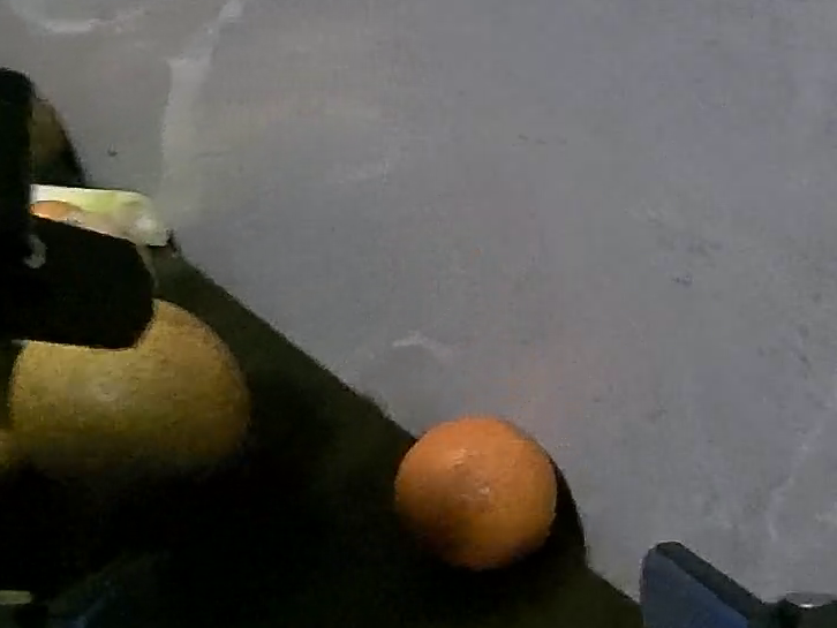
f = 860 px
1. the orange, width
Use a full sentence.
The width of the orange is 3.5 centimeters.
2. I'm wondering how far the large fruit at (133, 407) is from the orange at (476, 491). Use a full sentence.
In the real scene, the orange and the large fruit are separated by 7.8 centimeters, point to point.
